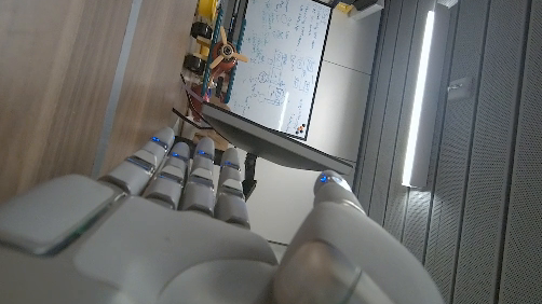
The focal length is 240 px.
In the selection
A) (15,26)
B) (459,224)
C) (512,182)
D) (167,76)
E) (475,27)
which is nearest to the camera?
(15,26)

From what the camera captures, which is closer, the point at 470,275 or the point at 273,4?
the point at 470,275

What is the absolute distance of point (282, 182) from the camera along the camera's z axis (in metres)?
2.341

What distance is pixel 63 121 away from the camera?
5.81 inches

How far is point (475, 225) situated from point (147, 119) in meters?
1.743

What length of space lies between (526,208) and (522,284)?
0.315 meters

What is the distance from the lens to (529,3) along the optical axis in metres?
1.428

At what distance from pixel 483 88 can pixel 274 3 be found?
1.594 meters

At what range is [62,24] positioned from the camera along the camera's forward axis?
5.12 inches

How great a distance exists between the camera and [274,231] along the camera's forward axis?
7.597 feet

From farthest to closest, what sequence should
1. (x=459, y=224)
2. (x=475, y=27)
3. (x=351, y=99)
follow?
(x=351, y=99) → (x=475, y=27) → (x=459, y=224)

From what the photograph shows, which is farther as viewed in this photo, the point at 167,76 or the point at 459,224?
the point at 459,224

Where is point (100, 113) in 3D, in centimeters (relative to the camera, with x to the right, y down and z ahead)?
(-15.0, -3.1, 19.5)

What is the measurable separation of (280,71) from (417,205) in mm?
1411

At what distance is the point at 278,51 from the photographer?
212.9cm

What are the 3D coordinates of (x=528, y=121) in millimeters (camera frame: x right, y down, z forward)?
(1253, -140, 1328)

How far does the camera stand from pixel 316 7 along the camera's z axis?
87.66 inches

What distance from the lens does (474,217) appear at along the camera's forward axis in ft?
4.754

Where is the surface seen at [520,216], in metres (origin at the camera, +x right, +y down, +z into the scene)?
(1.169, 0.282, 1.270)

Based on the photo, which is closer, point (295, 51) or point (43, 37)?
point (43, 37)

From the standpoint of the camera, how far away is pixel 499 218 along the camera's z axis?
1346mm

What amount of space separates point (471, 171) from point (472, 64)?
2.098ft

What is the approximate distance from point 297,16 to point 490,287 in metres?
2.120
